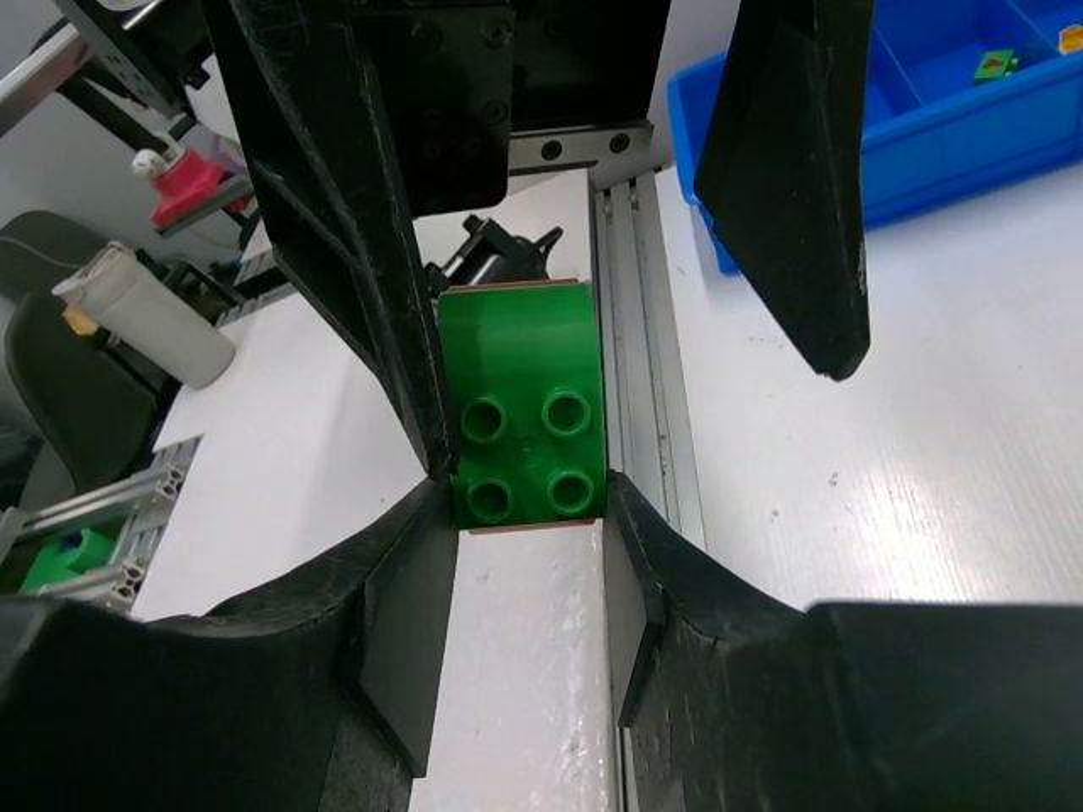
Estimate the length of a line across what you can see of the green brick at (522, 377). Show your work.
Real size ≈ 4.8 cm
Edge pixels: (515, 286), (535, 522)
Size in pixels = √((535 - 515)² + (522 - 286)²) = 237 px
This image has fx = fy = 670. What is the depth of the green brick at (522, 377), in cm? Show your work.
Depth = focal length × real size / size in pixels = 670 × 4.8 / 237 = 13.6 cm
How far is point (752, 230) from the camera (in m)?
0.16
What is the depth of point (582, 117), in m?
0.18
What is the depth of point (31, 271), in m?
2.25
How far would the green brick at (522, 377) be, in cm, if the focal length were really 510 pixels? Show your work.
Depth = focal length × real size / size in pixels = 510 × 4.8 / 237 = 10.3 cm
